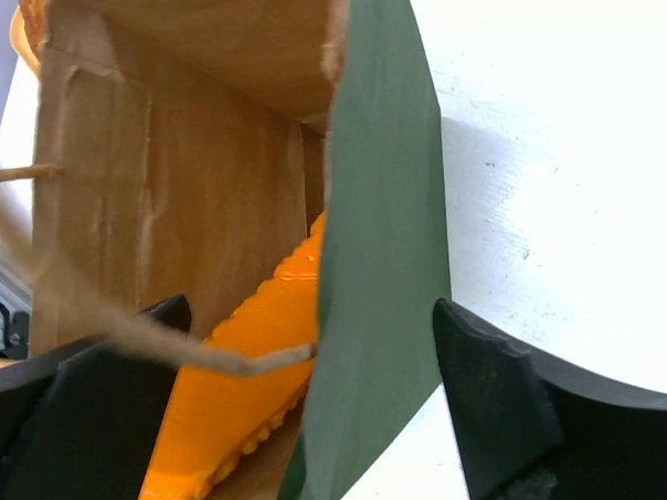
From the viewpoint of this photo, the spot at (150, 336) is 4.6 inches away.
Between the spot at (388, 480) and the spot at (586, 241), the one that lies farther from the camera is the spot at (388, 480).
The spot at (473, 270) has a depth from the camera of 13.9 inches.
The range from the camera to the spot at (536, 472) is 3.0 inches.
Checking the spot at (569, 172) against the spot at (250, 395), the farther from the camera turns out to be the spot at (569, 172).
